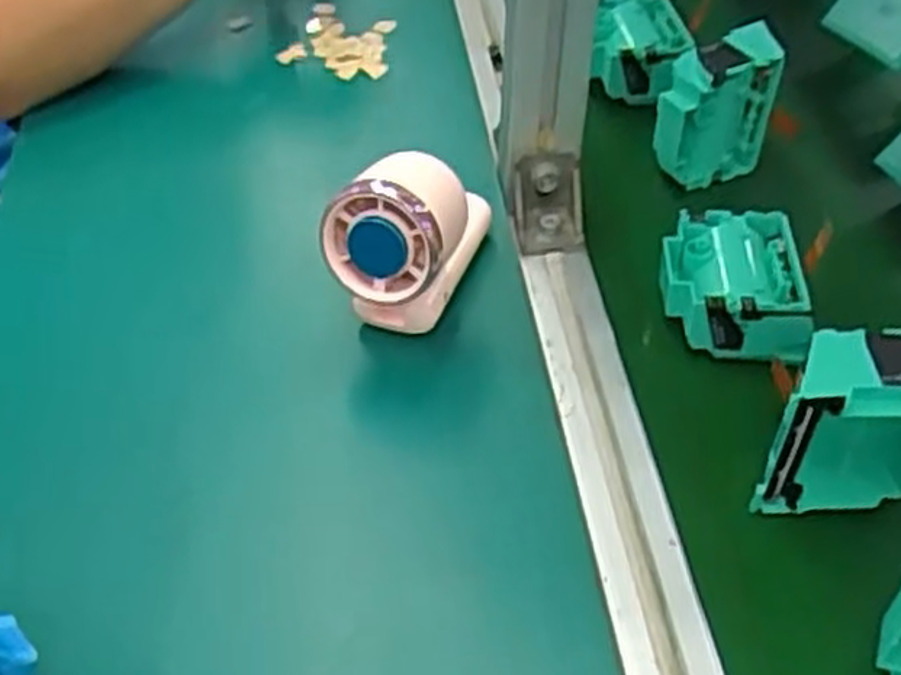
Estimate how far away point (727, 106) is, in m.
0.569
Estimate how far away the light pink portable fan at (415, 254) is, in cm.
51.5
